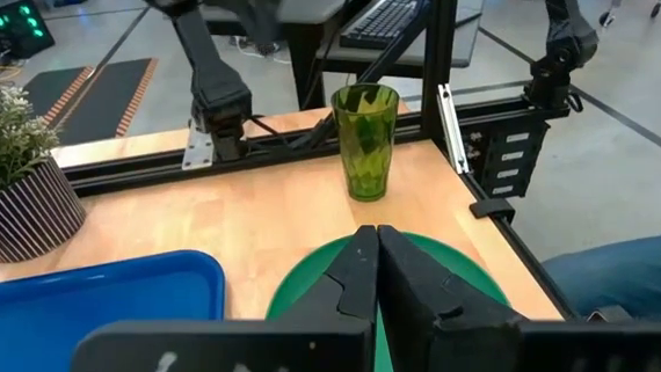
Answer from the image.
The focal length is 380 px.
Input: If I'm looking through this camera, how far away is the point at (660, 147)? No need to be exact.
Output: ~76 in
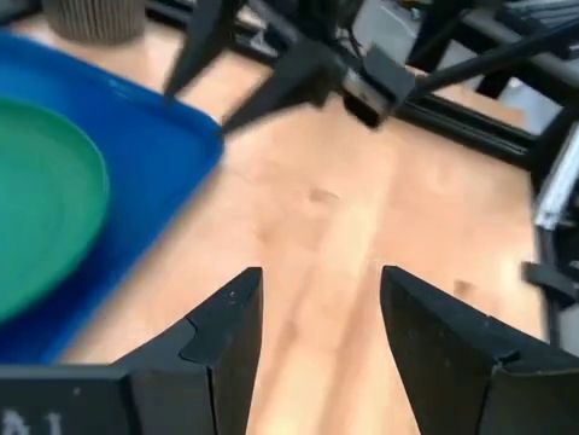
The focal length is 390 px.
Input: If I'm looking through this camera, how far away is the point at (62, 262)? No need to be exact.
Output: ~12 in
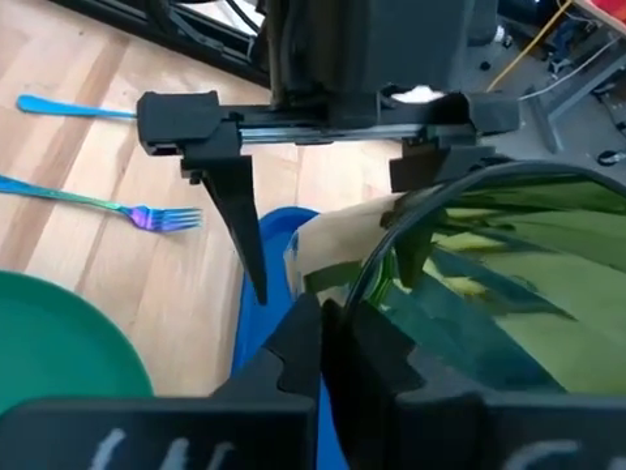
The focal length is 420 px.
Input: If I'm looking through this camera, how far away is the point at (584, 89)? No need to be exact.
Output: ~108 in
